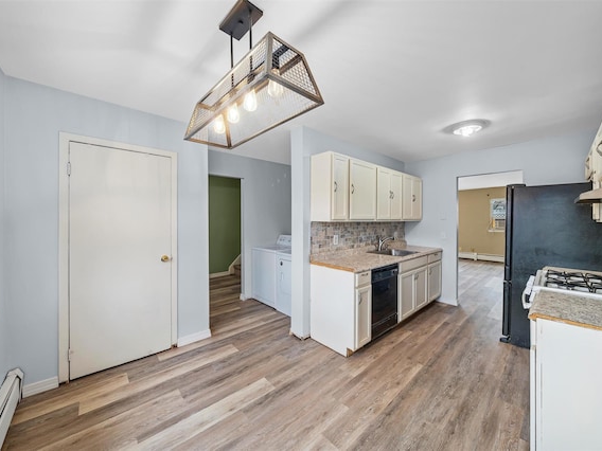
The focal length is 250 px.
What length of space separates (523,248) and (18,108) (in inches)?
186

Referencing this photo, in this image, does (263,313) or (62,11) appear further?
(263,313)

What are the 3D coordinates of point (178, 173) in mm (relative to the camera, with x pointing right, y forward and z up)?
(-1282, 2668, 552)

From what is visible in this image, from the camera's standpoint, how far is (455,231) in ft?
12.7

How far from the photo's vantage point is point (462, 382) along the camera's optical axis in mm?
2088

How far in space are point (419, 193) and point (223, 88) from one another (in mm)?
3758

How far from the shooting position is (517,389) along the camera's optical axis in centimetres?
199

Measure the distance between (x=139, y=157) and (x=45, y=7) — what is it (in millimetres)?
1250

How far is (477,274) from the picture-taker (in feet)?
19.7

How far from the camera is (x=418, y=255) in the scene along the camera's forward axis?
3321 mm

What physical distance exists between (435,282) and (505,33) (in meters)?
3.29

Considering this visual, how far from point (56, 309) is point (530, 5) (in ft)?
12.1

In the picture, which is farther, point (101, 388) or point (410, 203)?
point (410, 203)

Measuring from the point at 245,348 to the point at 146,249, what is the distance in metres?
1.43

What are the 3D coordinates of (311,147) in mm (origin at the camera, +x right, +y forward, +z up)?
(126, 2924, 914)

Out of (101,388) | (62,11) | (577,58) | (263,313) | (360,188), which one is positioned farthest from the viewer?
(263,313)

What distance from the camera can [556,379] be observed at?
47.1 inches

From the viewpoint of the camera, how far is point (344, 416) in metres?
1.75

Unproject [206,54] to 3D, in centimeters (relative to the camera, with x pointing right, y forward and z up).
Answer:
(-61, 163, 110)

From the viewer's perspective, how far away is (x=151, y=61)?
1.72 metres

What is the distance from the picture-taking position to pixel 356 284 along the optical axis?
245 cm

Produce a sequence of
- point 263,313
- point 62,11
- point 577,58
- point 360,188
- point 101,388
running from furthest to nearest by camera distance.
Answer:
1. point 263,313
2. point 360,188
3. point 101,388
4. point 577,58
5. point 62,11

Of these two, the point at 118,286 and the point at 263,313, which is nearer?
the point at 118,286
